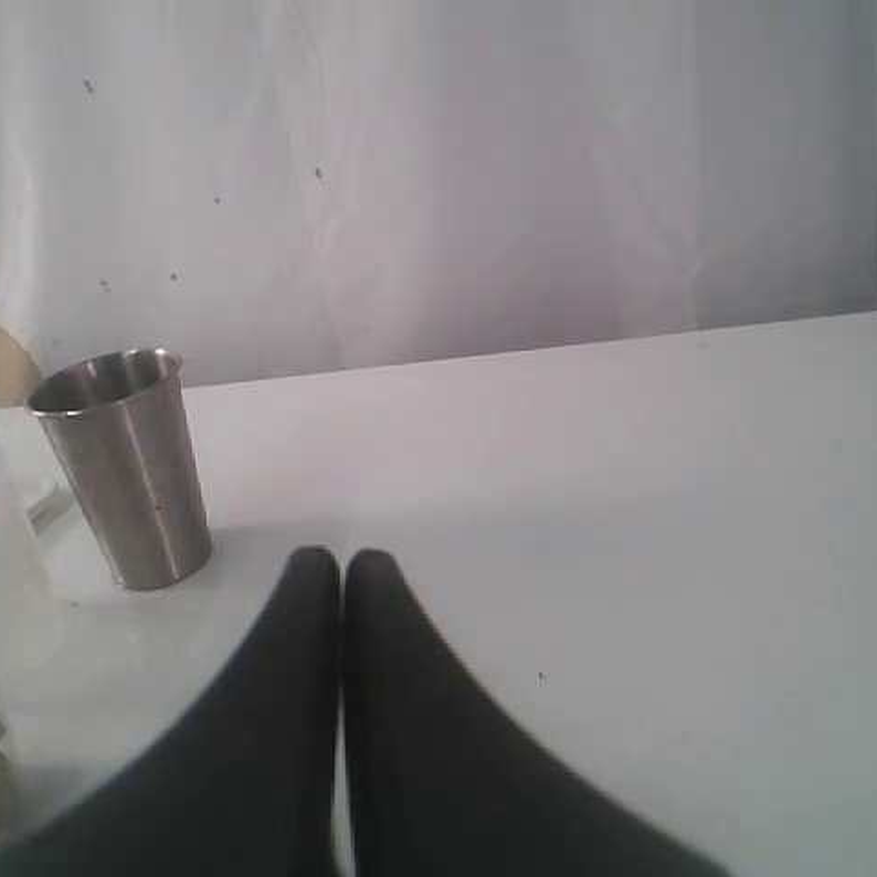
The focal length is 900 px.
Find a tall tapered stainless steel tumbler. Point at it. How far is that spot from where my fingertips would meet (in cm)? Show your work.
Where the fingertips would meet: at (341, 651), depth ≈ 12.0 cm
Tall tapered stainless steel tumbler: at (108, 412), depth ≈ 46.2 cm
Ahead = object depth - fingertip depth = 46.2 - 12.0 = 34.2 cm
Right of the fingertips ≈ -11.5 cm
Down from the fingertips ≈ -2.7 cm
Straight-line distance = √(ahead² + right² + down²) = √(34.2² + (-11.5)² + (-2.7)²) = 36.2 cm
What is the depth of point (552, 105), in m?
0.709
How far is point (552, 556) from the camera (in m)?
0.476
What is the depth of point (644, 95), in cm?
69.4
